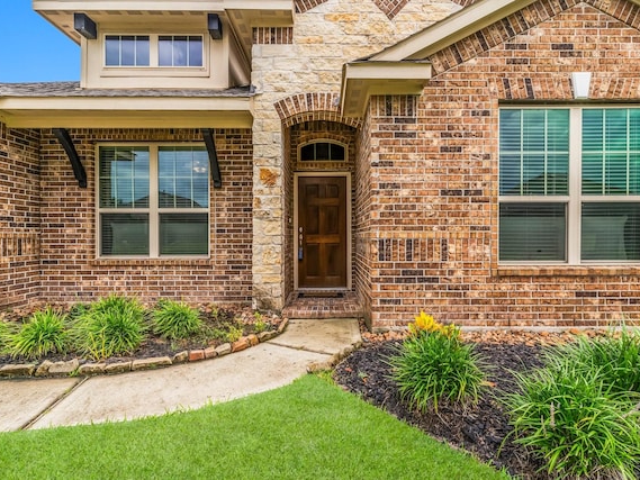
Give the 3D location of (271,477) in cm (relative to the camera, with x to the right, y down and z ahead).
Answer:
(-27, 132, 214)

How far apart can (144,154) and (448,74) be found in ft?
16.4

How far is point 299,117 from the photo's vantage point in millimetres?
5927

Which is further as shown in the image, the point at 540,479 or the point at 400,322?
the point at 400,322

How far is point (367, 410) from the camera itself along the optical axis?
2861 millimetres

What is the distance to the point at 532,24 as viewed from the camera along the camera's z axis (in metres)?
4.61

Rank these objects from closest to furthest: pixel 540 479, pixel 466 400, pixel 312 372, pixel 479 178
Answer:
1. pixel 540 479
2. pixel 466 400
3. pixel 312 372
4. pixel 479 178

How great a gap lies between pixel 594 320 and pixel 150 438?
4.97 m

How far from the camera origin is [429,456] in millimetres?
2308

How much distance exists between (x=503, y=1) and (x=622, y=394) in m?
4.21

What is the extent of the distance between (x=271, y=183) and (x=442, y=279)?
9.31 ft

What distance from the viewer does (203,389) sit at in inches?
131

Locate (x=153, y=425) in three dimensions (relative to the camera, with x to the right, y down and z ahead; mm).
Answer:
(-1154, 1288, 2684)

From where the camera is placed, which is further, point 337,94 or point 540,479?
point 337,94

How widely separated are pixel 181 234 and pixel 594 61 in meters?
6.40

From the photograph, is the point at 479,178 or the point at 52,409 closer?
the point at 52,409

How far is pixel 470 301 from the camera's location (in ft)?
15.4

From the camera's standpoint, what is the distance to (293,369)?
12.2 ft

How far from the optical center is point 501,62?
182 inches

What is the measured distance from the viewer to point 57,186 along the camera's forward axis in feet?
21.7

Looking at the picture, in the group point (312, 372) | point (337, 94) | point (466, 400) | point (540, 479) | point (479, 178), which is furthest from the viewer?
point (337, 94)

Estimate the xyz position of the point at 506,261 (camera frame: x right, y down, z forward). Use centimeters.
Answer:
(235, 27, 480)

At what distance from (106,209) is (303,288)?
3.72 meters
